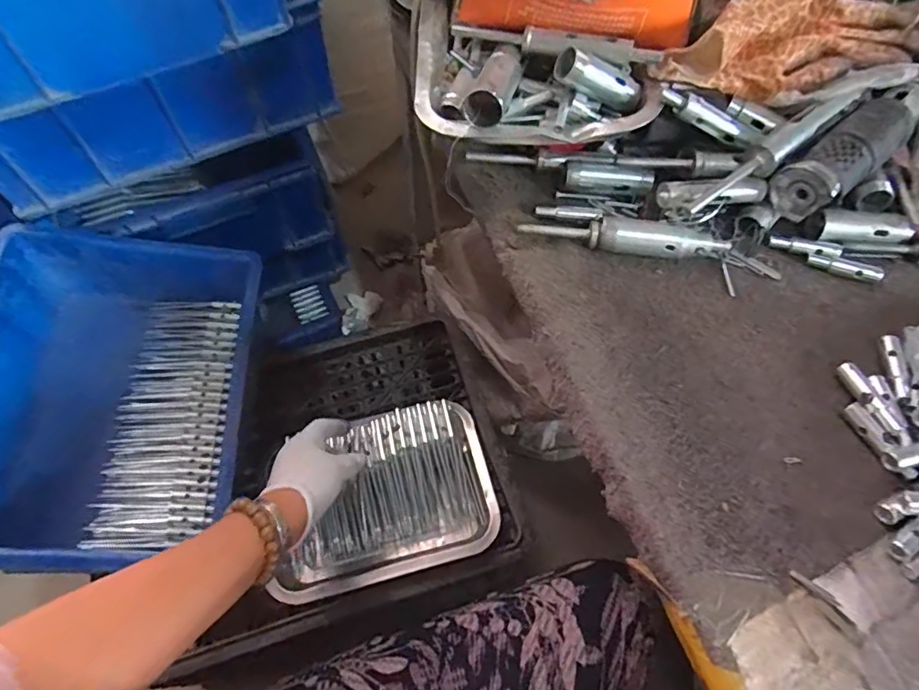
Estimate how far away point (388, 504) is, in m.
0.59
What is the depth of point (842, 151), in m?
0.38
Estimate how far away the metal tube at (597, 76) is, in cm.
40.0
